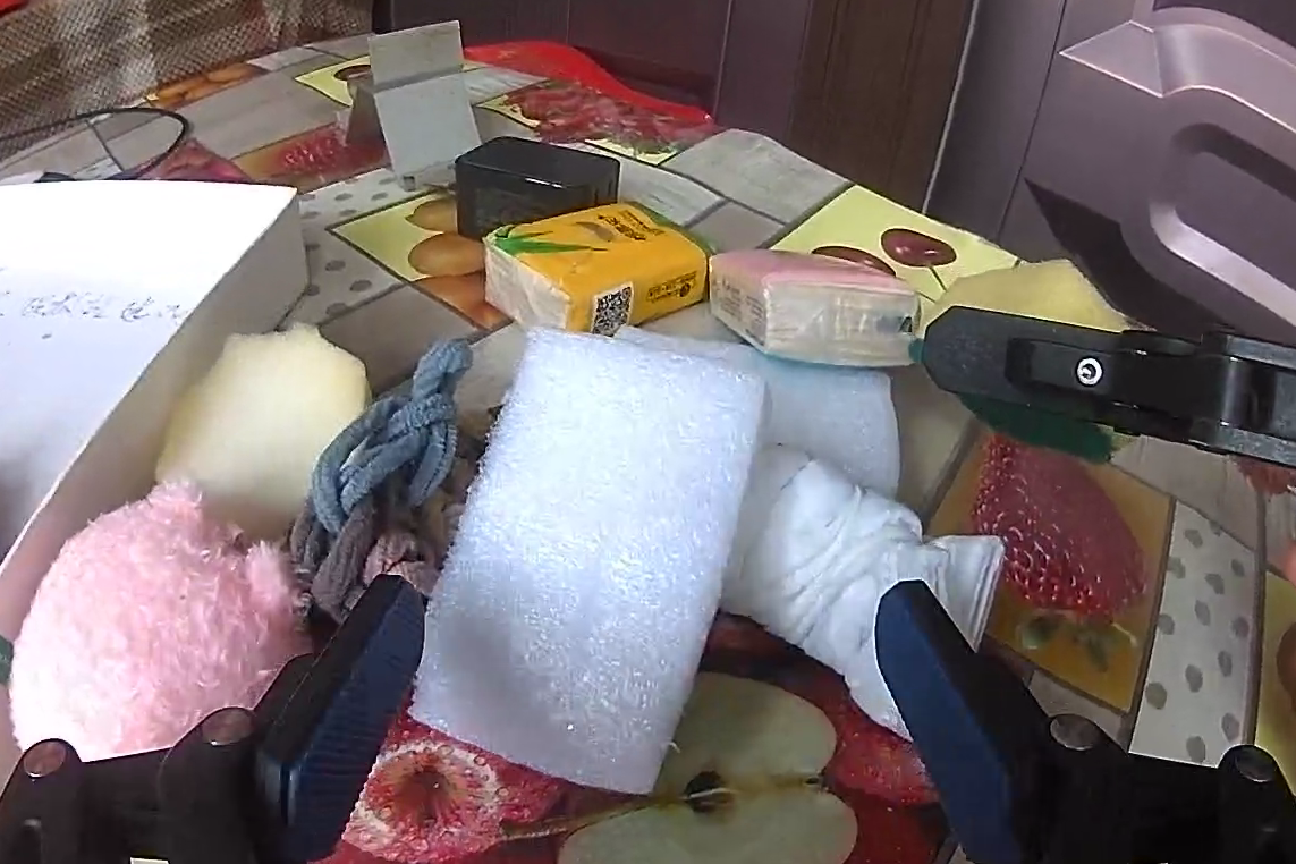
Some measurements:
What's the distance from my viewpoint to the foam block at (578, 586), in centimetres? Its depth is about 12.7 cm.
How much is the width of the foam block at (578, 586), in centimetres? 5.2 cm, roughly.
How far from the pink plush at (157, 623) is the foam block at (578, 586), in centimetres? Just about 8.2 cm.
